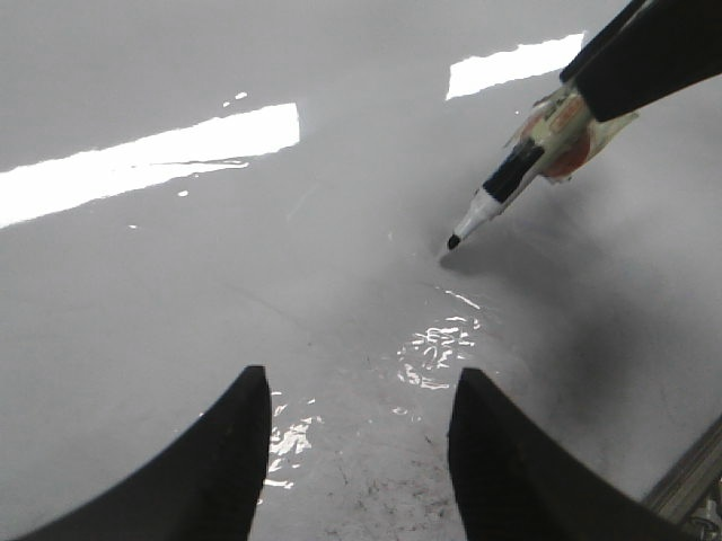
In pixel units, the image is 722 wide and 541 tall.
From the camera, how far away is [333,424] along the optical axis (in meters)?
0.217

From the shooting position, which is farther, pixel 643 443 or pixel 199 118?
pixel 643 443

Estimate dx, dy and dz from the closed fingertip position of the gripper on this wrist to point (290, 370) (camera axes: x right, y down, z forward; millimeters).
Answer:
(-27, 15, 100)

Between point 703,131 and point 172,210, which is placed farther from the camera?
point 703,131

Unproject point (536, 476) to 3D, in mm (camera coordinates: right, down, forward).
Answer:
(23, 31, 75)

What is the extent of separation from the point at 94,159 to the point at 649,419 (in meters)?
0.291

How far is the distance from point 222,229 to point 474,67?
19.5 cm

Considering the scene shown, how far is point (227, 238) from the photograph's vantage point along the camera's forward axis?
224 mm

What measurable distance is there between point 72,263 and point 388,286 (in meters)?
0.126

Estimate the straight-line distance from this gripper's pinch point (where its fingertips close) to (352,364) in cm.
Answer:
11.4

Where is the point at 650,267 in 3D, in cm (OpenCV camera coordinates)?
(17.6, 1.2, 34.2)

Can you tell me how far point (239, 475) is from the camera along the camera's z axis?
0.091 m

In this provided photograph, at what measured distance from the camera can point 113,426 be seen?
0.184 m

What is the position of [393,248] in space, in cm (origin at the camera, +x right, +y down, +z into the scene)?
(1.5, 0.0, 26.0)

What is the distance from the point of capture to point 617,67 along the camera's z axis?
0.211 meters

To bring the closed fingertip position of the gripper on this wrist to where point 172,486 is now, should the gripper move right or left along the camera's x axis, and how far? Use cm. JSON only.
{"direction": "left", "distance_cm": 2.4}

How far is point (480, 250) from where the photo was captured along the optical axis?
28.4cm

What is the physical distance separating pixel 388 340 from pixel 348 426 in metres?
0.041

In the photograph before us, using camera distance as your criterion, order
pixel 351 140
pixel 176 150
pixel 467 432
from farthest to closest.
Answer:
pixel 351 140, pixel 176 150, pixel 467 432

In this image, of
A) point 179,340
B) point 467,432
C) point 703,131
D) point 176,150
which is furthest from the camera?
point 703,131

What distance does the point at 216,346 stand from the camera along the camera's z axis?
0.207 metres

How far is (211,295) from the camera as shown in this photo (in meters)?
0.213

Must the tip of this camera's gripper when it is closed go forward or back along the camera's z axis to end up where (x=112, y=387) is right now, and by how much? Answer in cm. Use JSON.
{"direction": "forward", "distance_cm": 7.1}

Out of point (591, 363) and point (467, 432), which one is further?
point (591, 363)

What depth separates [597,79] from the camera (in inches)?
8.44

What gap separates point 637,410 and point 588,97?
0.171 m
